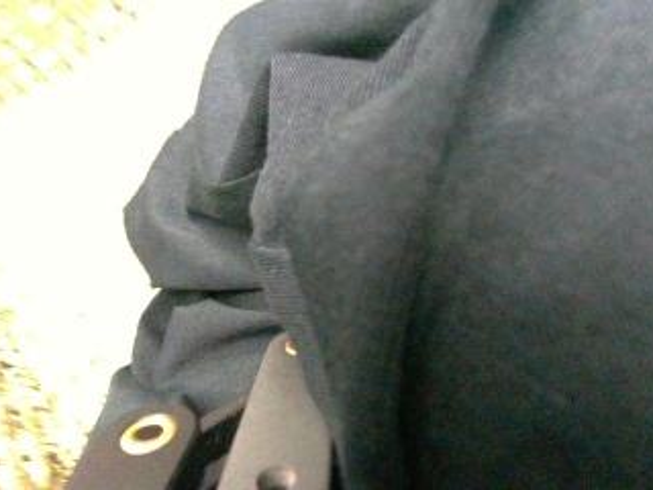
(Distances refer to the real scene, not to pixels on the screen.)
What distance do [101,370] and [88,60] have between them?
169mm

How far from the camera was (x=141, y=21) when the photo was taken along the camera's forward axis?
25.3cm

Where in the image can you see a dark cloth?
(558, 246)

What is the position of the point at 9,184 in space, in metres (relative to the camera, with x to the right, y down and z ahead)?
(-0.154, -0.029, 0.226)

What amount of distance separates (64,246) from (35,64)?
0.111 meters

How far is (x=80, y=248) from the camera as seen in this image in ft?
0.678

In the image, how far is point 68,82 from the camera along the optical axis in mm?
245

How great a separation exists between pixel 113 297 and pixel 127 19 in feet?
0.525

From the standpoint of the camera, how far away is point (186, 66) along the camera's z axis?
23.6 centimetres

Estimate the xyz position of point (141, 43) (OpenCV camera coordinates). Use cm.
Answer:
(-10.0, -10.9, 24.7)

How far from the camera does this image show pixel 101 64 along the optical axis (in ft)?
0.808

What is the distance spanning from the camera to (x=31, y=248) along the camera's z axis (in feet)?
0.692

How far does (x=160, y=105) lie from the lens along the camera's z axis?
0.753 ft

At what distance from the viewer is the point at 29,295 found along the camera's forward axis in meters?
0.202
